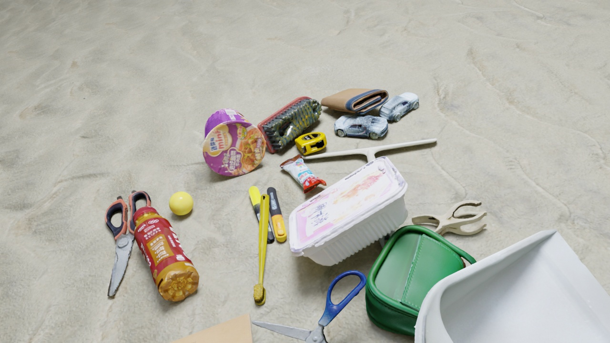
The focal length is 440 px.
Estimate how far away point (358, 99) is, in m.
0.857
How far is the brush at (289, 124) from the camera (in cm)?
85.9
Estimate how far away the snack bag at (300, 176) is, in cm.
75.8
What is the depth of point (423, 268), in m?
0.513
